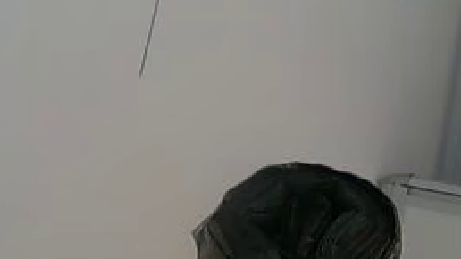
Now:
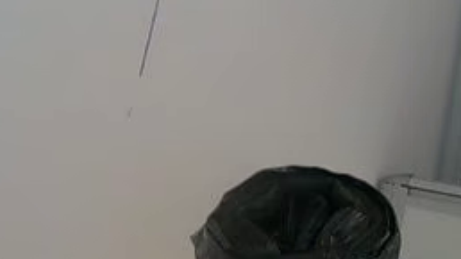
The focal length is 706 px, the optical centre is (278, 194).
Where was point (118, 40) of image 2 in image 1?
[118, 39]
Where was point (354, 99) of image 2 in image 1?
[354, 98]
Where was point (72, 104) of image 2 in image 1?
[71, 104]
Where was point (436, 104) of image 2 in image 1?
[437, 104]
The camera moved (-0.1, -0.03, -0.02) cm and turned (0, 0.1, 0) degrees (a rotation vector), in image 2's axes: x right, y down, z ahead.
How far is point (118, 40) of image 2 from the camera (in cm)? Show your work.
Match in image 1: (118, 39)
Lens distortion: small
Corrected for the turn = (118, 39) rotated by (0, -0.1, 0) degrees = (117, 39)
Parallax in x = 117 - 118 = -1 px, too small to triangulate
Depth ≈ 39.4 cm
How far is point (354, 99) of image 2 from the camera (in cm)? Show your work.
Match in image 1: (354, 98)
Lens distortion: small
Corrected for the turn = (354, 98) rotated by (0, -0.1, 0) degrees = (353, 98)
Parallax in x = 353 - 354 = -1 px, too small to triangulate
Depth ≈ 72.5 cm
